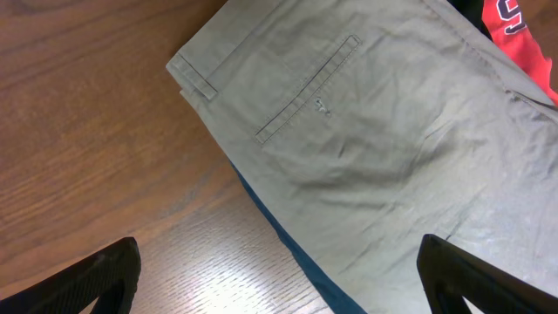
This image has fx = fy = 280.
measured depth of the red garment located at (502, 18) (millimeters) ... 318
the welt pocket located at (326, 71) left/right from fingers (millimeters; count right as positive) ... 47
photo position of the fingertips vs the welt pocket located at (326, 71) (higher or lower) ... lower
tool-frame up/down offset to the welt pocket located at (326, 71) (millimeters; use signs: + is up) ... 32
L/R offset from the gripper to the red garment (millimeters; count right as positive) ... 255
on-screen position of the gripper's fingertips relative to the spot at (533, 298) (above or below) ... above
